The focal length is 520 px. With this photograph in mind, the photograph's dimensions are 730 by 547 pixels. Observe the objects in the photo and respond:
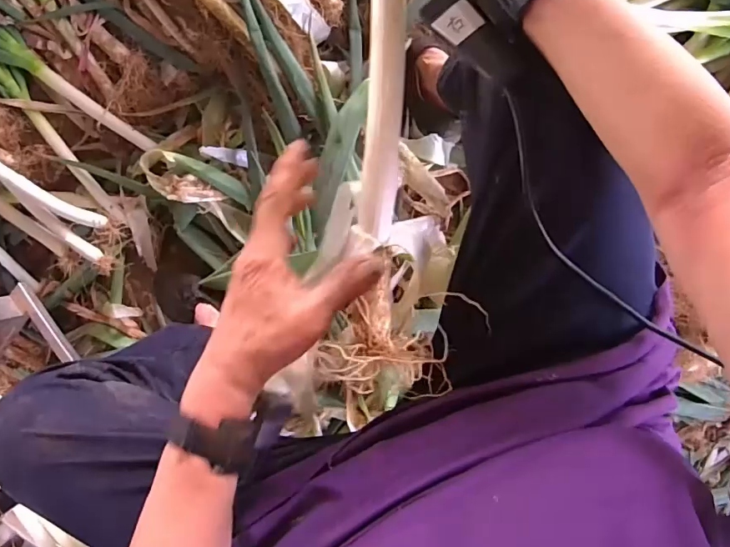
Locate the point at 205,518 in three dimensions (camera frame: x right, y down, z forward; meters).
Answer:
(-0.098, 0.155, 0.287)

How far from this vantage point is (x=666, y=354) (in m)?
0.35

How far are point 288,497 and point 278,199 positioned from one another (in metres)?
0.22

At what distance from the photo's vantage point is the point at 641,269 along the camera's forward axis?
34.9 cm

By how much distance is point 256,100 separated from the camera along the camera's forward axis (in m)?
0.72

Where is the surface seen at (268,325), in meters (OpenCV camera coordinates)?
(-0.057, 0.031, 0.302)

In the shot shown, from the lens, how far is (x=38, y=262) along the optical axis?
828 mm

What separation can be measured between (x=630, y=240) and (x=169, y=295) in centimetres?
69.1

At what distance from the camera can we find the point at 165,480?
0.29m

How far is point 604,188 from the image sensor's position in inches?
13.50

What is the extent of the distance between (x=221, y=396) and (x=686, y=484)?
0.865 ft

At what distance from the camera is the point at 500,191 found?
35.0 centimetres

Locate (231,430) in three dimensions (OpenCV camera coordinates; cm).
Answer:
(-8.2, 9.8, 30.2)

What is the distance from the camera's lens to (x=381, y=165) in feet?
1.10

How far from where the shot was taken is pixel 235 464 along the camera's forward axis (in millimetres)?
306
